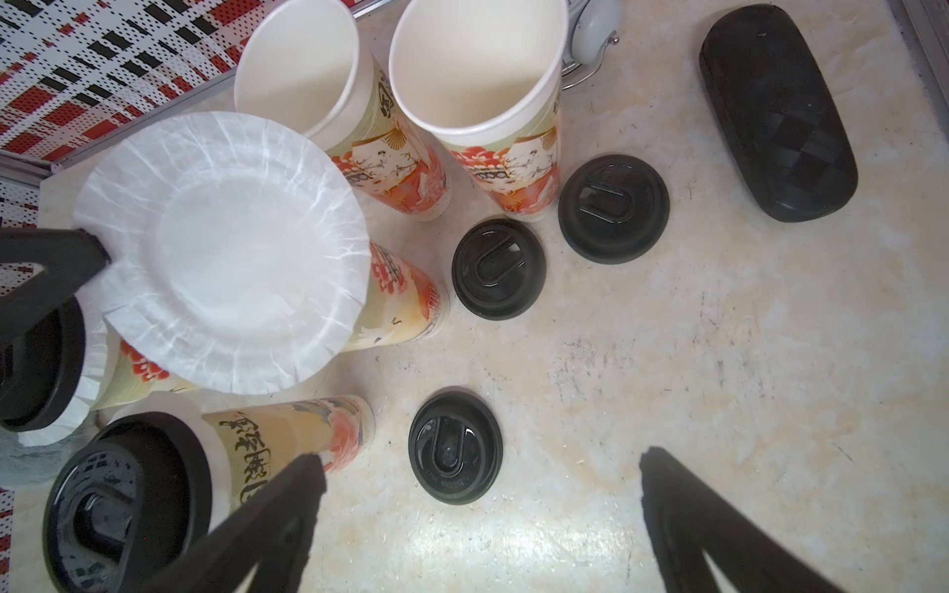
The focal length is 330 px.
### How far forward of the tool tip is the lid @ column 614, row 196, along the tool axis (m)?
about 0.222 meters

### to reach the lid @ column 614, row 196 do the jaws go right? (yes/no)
yes

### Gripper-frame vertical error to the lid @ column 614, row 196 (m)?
up by 0.030 meters

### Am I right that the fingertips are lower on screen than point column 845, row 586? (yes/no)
no

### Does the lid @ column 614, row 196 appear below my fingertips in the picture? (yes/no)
no

